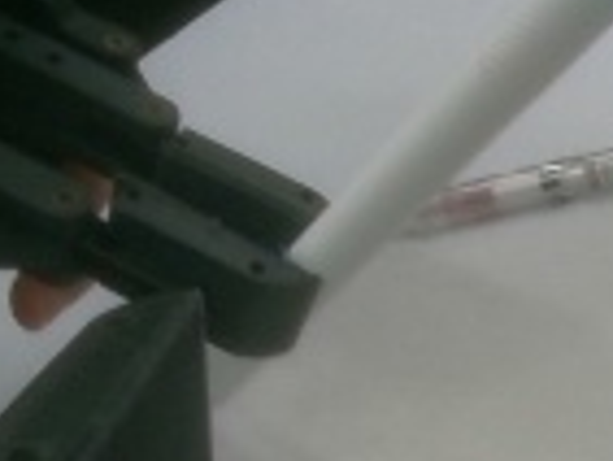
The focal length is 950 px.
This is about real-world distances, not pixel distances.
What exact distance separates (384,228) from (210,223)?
0.03m

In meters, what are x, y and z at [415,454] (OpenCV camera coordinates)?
(0.027, 0.055, 0.230)

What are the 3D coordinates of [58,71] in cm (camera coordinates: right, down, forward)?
(-4.9, -3.2, 20.1)

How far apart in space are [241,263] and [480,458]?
0.09 m

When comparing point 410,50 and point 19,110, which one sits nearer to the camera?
point 19,110

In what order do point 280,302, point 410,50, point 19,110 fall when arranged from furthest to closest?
point 410,50, point 19,110, point 280,302

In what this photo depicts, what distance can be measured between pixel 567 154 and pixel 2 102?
172 millimetres

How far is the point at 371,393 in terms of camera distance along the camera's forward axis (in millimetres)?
253

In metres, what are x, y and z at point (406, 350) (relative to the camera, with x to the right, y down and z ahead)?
(0.028, 0.033, 0.260)

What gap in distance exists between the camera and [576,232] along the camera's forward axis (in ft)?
0.87

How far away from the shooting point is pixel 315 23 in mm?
469

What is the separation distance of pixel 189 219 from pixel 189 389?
87 mm

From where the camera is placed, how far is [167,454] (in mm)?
86

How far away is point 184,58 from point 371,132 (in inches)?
7.01

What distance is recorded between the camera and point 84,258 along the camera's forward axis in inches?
6.99

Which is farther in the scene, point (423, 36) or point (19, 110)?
point (423, 36)

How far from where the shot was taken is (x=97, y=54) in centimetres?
20.9

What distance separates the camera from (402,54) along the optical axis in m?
0.41

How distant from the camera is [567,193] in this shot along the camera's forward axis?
276 mm

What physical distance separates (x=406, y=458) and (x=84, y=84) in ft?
0.38

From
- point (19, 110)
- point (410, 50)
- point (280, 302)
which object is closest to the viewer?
point (280, 302)

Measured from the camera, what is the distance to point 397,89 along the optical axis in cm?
38.1
